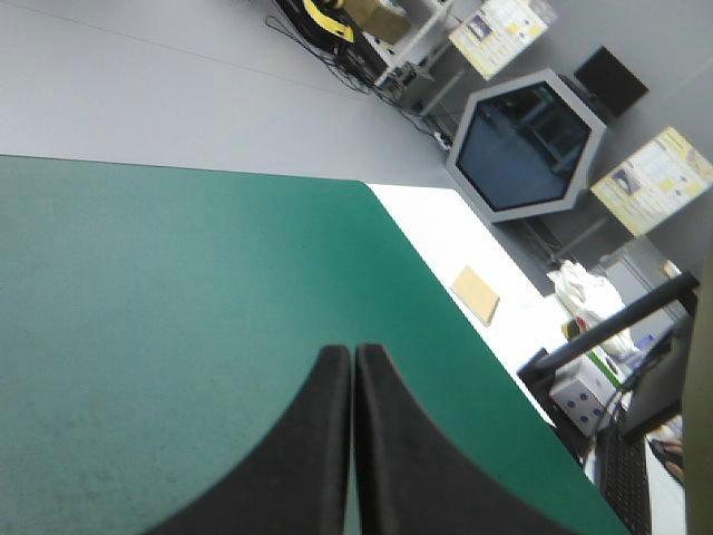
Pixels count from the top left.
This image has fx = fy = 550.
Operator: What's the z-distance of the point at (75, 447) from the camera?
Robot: 0.40 m
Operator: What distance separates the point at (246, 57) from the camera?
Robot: 3.29 m
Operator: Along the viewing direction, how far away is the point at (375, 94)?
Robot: 4.57 m
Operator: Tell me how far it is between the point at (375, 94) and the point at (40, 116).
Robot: 3.11 m
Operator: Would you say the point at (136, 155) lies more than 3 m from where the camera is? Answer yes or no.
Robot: No
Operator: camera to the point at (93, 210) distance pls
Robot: 0.56 m
